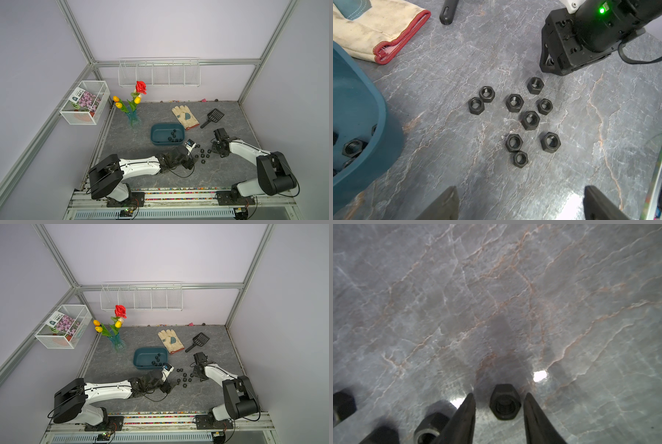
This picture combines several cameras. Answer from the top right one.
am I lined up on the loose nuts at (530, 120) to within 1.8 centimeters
No.
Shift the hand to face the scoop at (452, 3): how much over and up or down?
Slide 12.6 centimeters to the left and 12.1 centimeters up.
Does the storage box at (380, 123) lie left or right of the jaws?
Left, I think.
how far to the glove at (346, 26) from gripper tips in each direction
The fingertips need to go 25.4 centimeters to the left, 8.5 centimeters up and 18.8 centimeters forward.
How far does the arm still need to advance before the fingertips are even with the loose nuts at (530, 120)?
13.4 centimeters or so.
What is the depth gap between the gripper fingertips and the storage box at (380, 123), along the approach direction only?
Approximately 5.0 centimeters.
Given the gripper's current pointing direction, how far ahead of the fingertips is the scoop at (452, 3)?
That'd be 28.3 centimeters.
